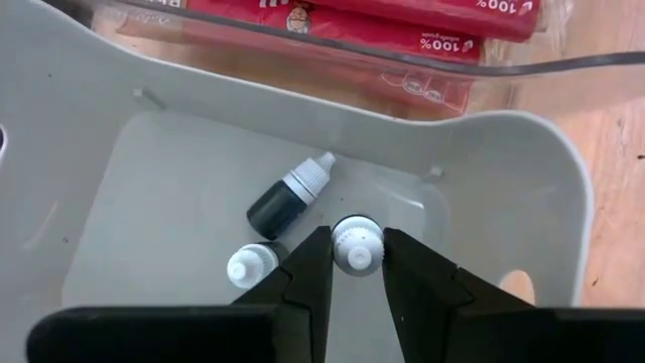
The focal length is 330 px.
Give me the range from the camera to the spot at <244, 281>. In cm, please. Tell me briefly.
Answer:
The spot at <244, 281> sits 11.6 centimeters from the camera.
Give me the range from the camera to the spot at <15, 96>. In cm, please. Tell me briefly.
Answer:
The spot at <15, 96> sits 12.0 centimeters from the camera.
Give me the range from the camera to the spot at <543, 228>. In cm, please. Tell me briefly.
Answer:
The spot at <543, 228> sits 9.0 centimeters from the camera.
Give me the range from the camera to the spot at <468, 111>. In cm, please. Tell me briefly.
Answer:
The spot at <468, 111> sits 16.4 centimeters from the camera.
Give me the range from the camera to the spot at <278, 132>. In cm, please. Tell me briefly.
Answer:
The spot at <278, 132> sits 15.7 centimeters from the camera.
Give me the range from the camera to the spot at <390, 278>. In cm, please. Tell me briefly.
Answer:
The spot at <390, 278> sits 9.2 centimeters from the camera.
